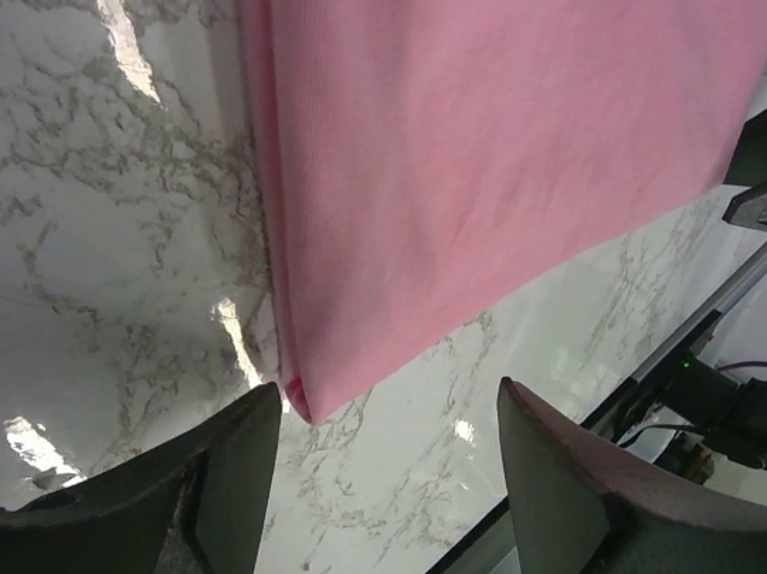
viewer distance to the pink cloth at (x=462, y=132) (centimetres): 14.6
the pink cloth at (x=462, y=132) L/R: right
